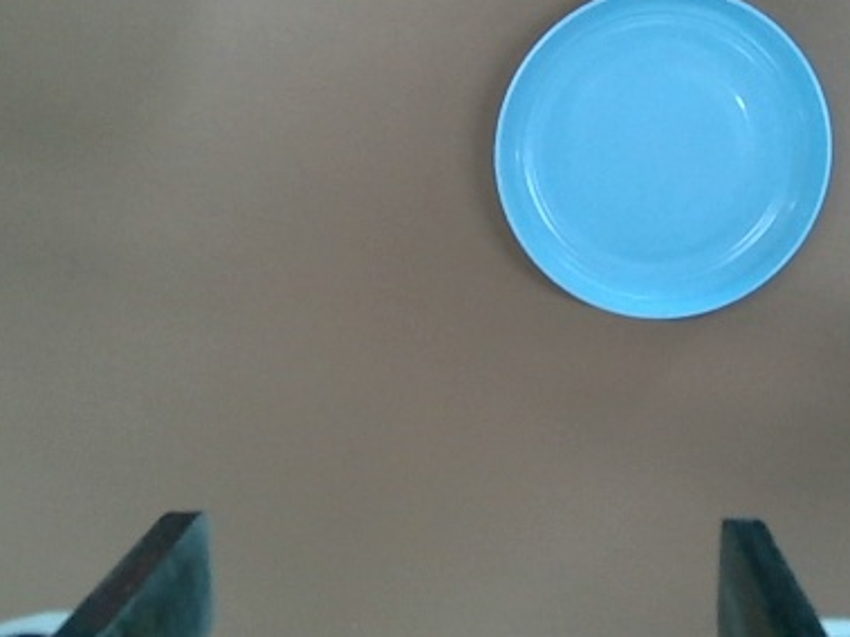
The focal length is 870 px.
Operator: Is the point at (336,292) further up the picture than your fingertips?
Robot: yes
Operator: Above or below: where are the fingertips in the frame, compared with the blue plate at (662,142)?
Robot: below
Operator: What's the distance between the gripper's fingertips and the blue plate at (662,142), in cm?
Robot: 39.5
